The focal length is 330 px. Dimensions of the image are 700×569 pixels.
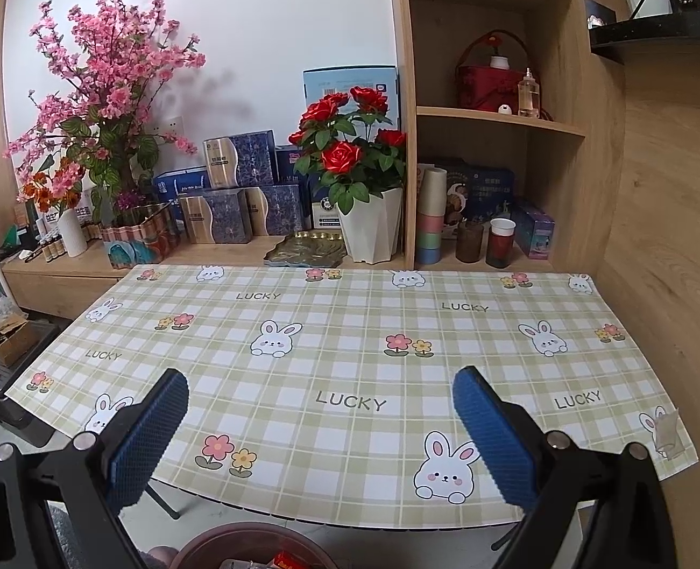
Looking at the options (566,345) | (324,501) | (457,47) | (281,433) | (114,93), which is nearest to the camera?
(324,501)

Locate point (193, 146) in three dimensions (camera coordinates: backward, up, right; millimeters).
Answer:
(-904, 440, -488)

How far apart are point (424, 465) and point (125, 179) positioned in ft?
4.17

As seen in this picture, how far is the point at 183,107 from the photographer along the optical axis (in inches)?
37.80

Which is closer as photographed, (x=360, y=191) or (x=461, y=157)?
(x=360, y=191)

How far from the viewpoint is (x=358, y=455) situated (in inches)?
13.89

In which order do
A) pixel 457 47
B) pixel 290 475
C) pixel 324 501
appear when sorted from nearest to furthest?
pixel 324 501 → pixel 290 475 → pixel 457 47

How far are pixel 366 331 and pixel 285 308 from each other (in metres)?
0.17

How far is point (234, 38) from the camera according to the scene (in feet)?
2.70

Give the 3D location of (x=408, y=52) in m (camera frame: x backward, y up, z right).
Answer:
(-0.531, 0.454, 0.125)

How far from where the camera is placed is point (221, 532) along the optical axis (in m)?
0.37

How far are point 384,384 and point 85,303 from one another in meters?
1.17

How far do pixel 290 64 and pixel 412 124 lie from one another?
1.790 feet

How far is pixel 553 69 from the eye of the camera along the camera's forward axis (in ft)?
1.98

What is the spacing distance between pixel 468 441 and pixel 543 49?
3.138 feet

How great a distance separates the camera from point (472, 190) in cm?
92.4

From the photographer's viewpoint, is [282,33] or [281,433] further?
[282,33]

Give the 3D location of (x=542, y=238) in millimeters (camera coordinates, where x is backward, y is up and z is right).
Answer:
(-786, 122, 526)

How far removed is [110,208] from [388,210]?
3.567ft

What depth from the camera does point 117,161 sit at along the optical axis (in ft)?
2.99

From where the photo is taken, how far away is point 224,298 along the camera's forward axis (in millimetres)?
655

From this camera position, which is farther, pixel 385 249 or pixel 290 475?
pixel 385 249

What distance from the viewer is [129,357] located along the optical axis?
0.49 metres
